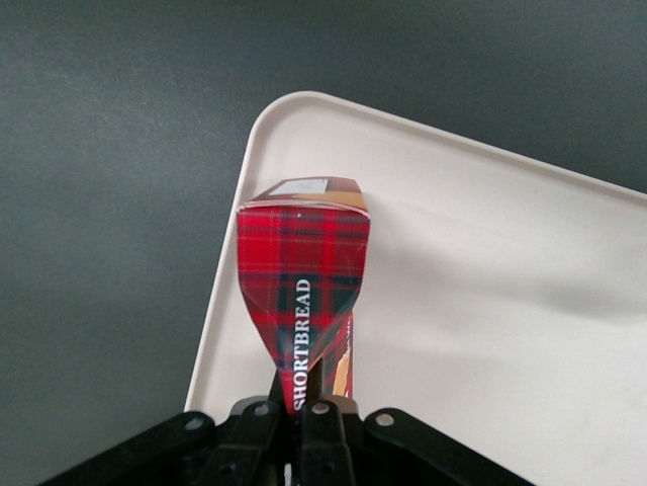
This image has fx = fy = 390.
Is the gap between the camera and the red cookie box at pixel (300, 273) smaller than 9.2 inches?
Answer: yes
Depth estimate for the surface at (373, 171), please.
Answer: 9.5 inches
How far off is the surface at (451, 205) from the red cookie box at pixel (300, 273)?
Answer: 6.1 inches
how far away is the cream-white tray at pixel (485, 304) from the camera in this shot
Answer: 10.2 inches
